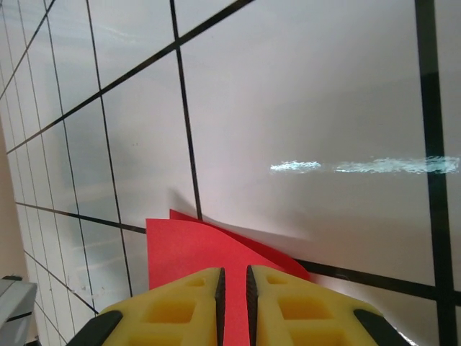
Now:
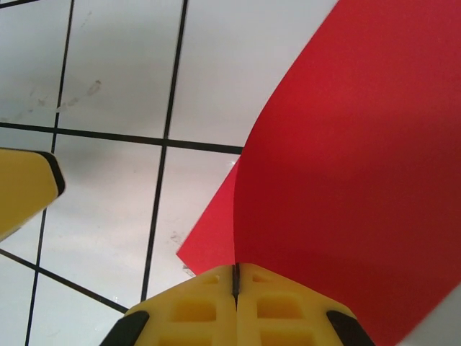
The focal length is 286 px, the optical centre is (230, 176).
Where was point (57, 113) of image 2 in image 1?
[92, 299]
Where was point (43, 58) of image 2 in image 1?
[78, 257]
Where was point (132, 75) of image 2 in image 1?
[115, 292]
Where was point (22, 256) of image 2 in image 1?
out of view
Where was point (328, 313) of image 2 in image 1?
on the gripper
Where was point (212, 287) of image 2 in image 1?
on the gripper
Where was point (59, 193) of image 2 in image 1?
moved
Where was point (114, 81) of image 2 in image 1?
[109, 292]
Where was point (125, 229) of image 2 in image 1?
out of view
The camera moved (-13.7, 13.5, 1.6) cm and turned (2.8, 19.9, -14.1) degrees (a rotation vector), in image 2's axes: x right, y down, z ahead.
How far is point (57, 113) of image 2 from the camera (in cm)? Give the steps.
Match in image 1: (92, 299)
Lens distortion: small
With the camera's turn undone = (92, 299) rotated by (-2.8, -19.9, 14.1) degrees = (-110, 293)
Shift in y = 293 - 113 = 180 px
Pixels from centre = 293 - 176 = 117 px
Depth = (focal length × move down - pixels from centre × move ahead) / shift = (286 × 13.5 - 117 × 1.6) / 180 = (3861 - 187.2) / 180 = 3673.8 / 180 = 20.4 cm
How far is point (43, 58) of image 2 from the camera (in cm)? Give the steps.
Match in image 1: (78, 257)
Lens distortion: small
With the camera's turn undone = (78, 257) rotated by (-2.8, -19.9, 14.1) degrees = (-116, 234)
Shift in y = 234 - 58 = 176 px
Pixels from centre = 234 - 176 = 58 px
Depth = (focal length × move down - pixels from centre × move ahead) / shift = (286 × 13.5 - 58 × 1.6) / 176 = (3861 - 92.8) / 176 = 3768.2 / 176 = 21.4 cm
